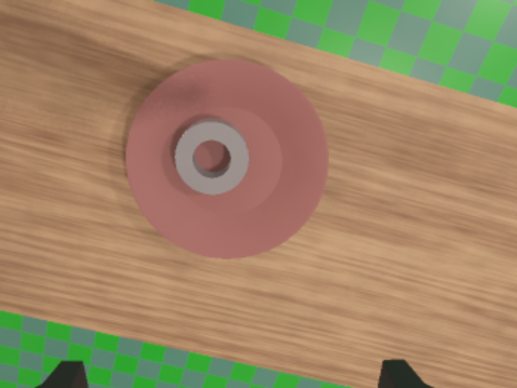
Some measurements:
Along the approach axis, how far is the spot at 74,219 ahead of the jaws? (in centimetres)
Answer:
27.0 cm ahead.
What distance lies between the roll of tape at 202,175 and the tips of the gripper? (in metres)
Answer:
Estimated at 0.248 m.
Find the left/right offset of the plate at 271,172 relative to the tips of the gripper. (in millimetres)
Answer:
About 36 mm to the right, I think.
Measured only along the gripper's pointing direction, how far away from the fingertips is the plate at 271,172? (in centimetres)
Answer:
The plate at 271,172 is 26.4 cm ahead.
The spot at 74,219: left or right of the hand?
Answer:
Left!
